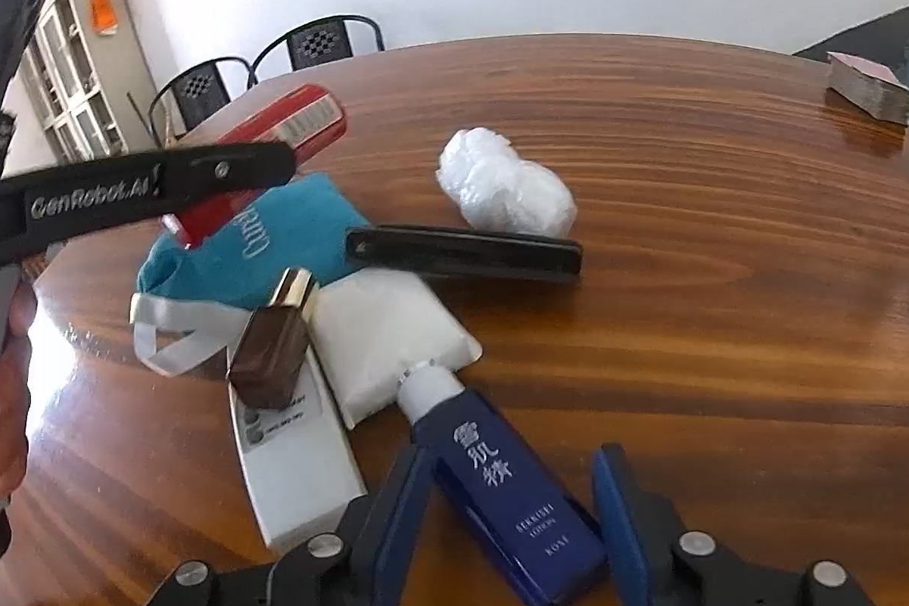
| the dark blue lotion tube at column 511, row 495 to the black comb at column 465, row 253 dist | 10.3cm |
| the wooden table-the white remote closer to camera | The white remote |
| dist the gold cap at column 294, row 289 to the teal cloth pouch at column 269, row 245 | 5.3cm |
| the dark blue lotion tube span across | 2.6cm |
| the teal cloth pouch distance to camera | 20.1cm |
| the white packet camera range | 16.1cm |
